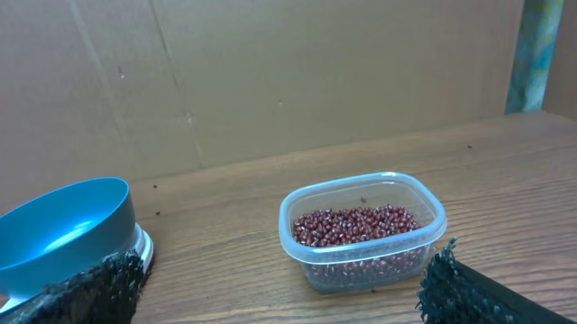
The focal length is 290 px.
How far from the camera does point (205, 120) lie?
596mm

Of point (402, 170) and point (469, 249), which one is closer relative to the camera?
point (469, 249)

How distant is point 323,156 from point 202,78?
27.9 cm

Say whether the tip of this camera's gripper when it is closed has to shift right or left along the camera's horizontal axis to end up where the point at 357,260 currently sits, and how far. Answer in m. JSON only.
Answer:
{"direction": "right", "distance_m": 0.061}

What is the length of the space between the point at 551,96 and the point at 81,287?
794 mm

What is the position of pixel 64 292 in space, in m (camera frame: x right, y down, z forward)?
(-0.050, 0.030, 0.065)

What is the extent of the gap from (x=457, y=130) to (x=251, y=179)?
16.70 inches

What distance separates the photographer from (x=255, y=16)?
0.52m

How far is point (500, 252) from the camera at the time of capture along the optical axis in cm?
30.2

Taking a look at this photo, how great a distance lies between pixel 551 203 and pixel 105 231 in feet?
1.70

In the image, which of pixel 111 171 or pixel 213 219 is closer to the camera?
pixel 213 219

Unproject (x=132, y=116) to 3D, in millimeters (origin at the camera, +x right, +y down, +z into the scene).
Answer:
(-307, -89, 585)

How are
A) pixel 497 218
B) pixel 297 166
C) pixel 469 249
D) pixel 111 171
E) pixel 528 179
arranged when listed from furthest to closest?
1. pixel 111 171
2. pixel 297 166
3. pixel 528 179
4. pixel 497 218
5. pixel 469 249

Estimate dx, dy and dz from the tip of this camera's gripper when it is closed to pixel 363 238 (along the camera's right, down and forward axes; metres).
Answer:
(0.078, 0.043, 0.198)

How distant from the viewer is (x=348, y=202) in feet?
1.15

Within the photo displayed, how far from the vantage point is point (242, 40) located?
0.54 meters

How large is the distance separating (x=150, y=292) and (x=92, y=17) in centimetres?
47.7

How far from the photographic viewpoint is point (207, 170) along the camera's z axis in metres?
0.62

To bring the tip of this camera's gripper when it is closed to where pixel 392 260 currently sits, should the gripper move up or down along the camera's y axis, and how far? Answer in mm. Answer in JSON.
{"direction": "down", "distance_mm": 56}

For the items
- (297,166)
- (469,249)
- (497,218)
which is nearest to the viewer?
(469,249)

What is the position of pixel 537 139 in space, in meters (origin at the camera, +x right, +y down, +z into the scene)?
(0.429, -0.035, 0.494)

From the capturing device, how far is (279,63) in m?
0.56

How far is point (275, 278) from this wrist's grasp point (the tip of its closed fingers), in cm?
24.8

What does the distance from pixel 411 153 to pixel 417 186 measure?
0.24m

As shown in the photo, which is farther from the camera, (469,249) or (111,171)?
(111,171)

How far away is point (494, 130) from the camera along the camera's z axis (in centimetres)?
55.4

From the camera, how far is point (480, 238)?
12.76 inches
